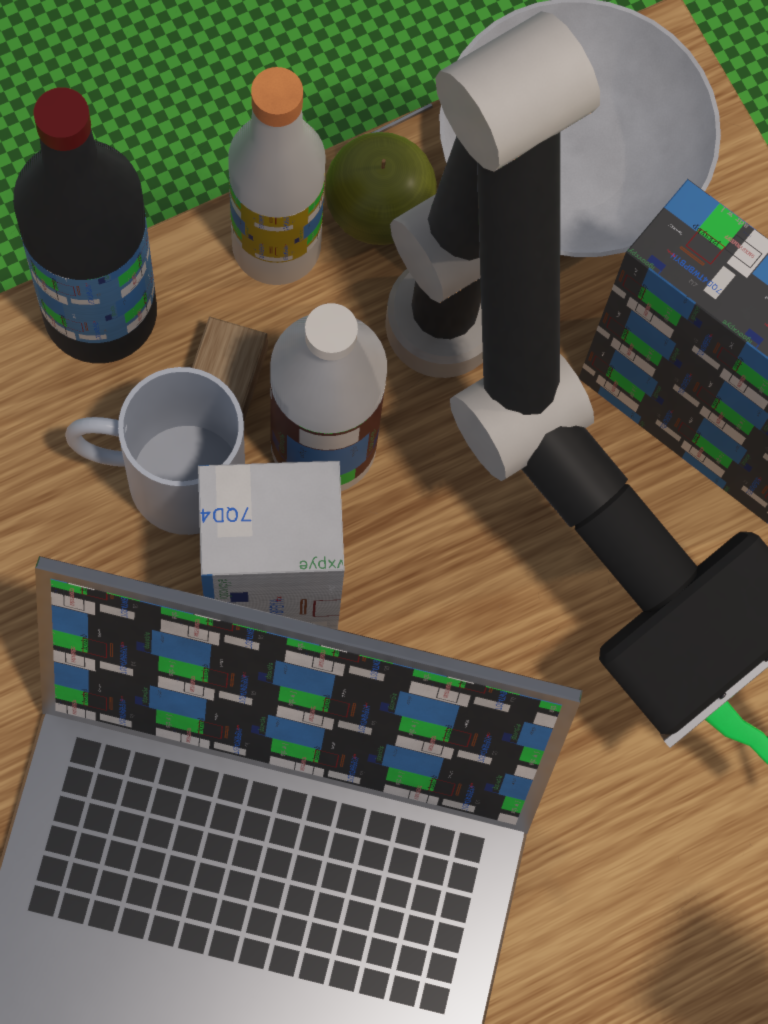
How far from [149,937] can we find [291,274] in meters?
0.443

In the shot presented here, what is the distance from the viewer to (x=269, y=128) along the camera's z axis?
1.395 meters

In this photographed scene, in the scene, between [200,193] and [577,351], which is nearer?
[577,351]

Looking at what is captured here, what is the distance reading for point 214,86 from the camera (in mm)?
2292

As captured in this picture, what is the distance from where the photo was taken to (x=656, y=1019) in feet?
4.825

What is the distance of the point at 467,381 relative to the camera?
5.182ft

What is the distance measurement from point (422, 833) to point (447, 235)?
0.375 meters

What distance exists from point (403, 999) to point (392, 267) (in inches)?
19.08

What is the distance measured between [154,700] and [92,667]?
0.150ft

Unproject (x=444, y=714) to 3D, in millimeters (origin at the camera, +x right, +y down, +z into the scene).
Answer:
(35, 117, 1371)

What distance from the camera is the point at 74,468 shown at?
1.551 metres

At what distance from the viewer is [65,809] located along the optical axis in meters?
1.477

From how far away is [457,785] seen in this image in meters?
1.449

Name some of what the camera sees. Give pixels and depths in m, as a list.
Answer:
- box (273, 538): 1.379 m

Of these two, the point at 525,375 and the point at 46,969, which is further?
the point at 46,969

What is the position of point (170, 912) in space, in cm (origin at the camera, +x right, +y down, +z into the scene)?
(-13.1, 24.6, 146.2)

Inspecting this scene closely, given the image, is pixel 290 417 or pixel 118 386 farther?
pixel 118 386

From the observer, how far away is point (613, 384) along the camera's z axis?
154.8cm
